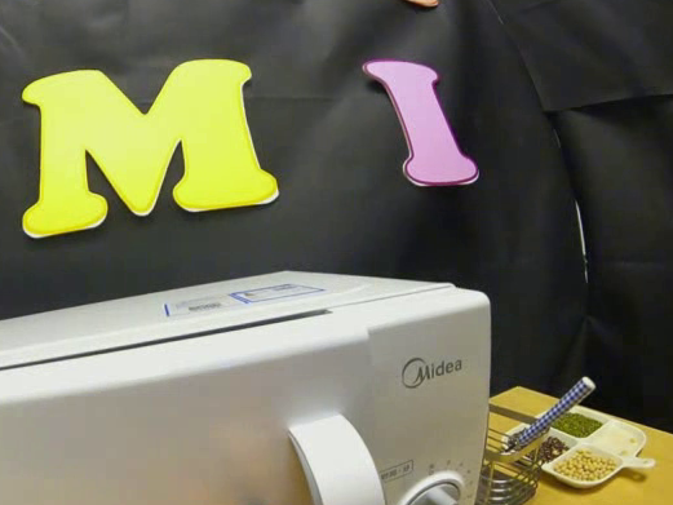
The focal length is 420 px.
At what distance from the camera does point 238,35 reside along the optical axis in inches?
23.41

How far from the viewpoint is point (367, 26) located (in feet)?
2.247

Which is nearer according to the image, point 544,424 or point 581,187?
point 544,424

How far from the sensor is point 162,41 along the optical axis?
53.3 centimetres

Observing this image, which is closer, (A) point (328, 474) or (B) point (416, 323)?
(A) point (328, 474)

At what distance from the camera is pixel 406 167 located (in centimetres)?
67.3

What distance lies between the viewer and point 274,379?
121mm

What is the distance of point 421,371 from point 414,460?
0.045 m

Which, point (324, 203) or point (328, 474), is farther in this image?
point (324, 203)

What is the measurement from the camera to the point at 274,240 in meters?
0.570

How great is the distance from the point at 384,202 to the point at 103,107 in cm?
44.8

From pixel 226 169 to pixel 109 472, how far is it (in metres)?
0.510

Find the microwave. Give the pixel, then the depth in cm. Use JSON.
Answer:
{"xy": [116, 453], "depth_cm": 9.7}

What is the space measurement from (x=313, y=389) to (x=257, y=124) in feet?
1.781

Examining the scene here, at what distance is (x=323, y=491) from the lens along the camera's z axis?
0.105m

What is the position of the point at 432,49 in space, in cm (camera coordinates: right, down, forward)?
(21.3, -48.4, 74.9)

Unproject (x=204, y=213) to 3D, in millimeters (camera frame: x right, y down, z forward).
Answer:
(-173, -63, 531)

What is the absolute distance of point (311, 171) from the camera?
61.2cm
